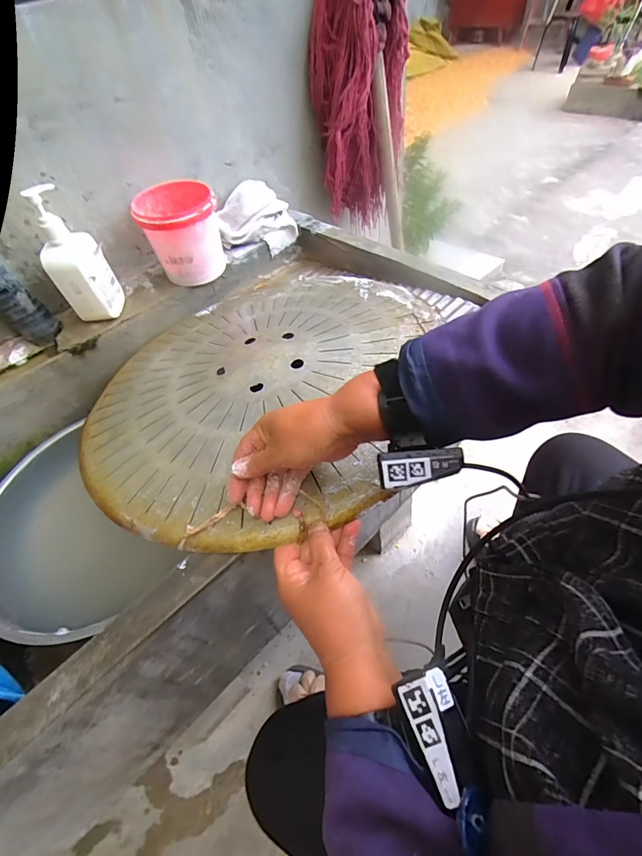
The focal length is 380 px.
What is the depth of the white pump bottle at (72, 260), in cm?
58.5
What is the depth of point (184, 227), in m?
0.60
